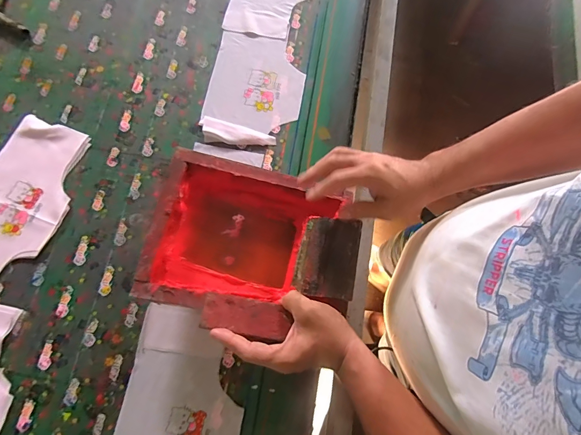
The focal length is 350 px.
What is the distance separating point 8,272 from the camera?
1.847 ft

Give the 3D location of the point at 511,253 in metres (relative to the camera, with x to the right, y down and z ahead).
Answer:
(0.199, 0.032, 0.296)

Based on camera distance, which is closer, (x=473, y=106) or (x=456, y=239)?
(x=456, y=239)

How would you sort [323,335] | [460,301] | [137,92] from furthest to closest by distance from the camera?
[137,92], [323,335], [460,301]

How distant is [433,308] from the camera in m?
0.346

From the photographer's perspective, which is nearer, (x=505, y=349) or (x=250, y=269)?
(x=505, y=349)

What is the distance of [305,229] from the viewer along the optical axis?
0.521 meters

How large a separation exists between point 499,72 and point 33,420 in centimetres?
200.6

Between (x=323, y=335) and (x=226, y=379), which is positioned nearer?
(x=323, y=335)

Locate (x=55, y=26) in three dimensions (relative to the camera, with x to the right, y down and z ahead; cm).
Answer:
(-43.7, -35.8, 68.8)

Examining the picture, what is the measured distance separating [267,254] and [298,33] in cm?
42.7

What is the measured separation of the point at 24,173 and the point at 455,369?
0.683 m

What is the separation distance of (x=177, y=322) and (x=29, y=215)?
0.297 m

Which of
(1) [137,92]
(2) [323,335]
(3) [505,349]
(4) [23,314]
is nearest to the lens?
(3) [505,349]

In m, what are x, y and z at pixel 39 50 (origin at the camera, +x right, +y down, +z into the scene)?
(-0.455, -0.305, 0.674)

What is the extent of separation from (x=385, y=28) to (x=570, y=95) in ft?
1.413

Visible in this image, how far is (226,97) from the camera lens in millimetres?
628

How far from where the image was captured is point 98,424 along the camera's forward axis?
49.5cm

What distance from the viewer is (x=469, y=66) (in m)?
1.635

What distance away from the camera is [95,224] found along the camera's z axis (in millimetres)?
573

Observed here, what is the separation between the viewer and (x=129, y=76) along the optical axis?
2.127 feet

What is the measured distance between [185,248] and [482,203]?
391mm

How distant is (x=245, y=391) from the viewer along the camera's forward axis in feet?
1.619
